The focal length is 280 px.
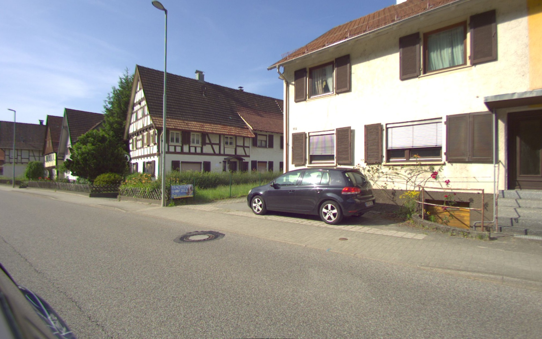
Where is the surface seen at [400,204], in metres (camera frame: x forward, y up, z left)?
(8.53, -1.06, -4.04)

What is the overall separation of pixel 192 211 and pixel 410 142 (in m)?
7.74

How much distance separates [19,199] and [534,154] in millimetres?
25977

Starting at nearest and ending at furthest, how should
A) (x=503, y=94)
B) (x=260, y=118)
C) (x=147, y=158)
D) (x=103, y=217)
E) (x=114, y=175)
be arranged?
(x=503, y=94) < (x=103, y=217) < (x=114, y=175) < (x=147, y=158) < (x=260, y=118)

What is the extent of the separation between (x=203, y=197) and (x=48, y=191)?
56.6ft

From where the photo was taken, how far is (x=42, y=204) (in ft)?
49.3

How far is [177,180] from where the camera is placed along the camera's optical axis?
16188 millimetres

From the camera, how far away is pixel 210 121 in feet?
81.1

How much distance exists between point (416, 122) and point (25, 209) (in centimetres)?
1619

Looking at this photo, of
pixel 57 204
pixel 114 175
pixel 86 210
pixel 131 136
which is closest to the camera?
pixel 86 210

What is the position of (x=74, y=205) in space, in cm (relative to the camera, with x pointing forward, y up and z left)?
(1414, -179, 964)

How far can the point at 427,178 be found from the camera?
8.21 metres

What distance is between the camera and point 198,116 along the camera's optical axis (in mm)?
24366

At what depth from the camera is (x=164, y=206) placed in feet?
38.0

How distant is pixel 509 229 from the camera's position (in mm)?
6087

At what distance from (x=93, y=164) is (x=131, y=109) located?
8388 millimetres

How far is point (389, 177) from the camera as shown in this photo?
8.96 meters

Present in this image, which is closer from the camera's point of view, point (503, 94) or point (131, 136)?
point (503, 94)

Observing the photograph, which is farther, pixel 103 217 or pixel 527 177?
pixel 103 217

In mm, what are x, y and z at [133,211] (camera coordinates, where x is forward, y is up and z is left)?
(10967, -1632, 5187)

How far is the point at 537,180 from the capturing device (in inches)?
268

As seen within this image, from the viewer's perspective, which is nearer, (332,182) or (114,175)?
(332,182)

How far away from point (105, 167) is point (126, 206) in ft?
31.6
